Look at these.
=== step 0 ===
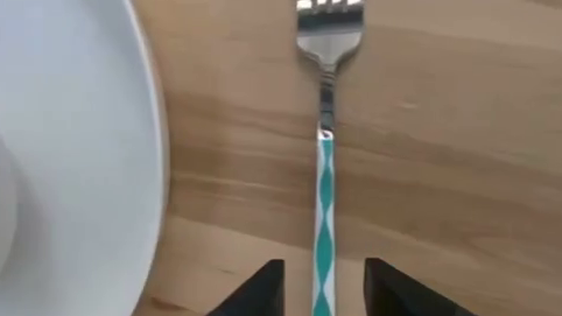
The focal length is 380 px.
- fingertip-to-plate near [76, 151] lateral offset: left by 4 in
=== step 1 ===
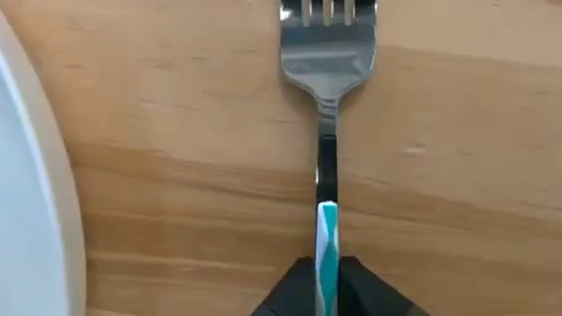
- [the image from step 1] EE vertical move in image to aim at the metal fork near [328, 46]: up
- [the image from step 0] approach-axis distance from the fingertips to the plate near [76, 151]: 3 in
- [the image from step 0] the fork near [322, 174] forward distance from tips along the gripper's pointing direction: 2 in
